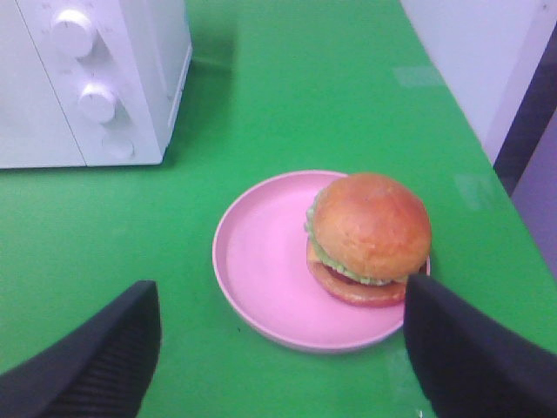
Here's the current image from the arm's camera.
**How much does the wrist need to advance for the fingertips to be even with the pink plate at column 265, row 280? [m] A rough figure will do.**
About 0.26 meters.

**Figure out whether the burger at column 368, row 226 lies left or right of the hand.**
Right.

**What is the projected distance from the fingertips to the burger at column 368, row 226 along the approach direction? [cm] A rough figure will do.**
About 20 centimeters.

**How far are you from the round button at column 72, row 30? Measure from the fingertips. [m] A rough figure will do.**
About 0.37 meters.

